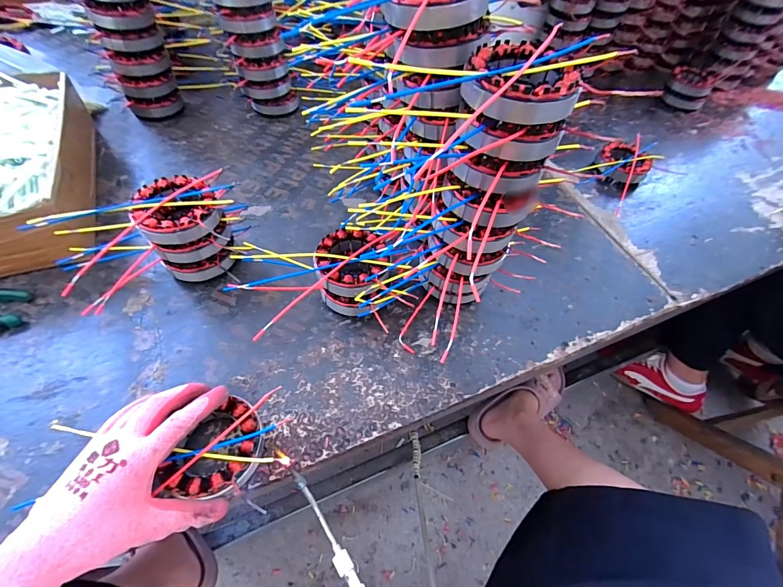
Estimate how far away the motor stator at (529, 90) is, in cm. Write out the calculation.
Opposite edges: (460, 85), (580, 85)
Real size: about 9.3 cm
Size in pixels = 580 - 460 = 120 px
Focal length: about 360 px
Distance = focal length * real size / size in pixels = 360 * 9.3 / 120 = 27.9 cm
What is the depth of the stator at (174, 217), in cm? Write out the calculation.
Opposite edges: (128, 214), (221, 214)
Real size: about 10.3 cm
Size in pixels = 221 - 128 = 93 px
Distance = focal length * real size / size in pixels = 360 * 10.3 / 93 = 39.9 cm
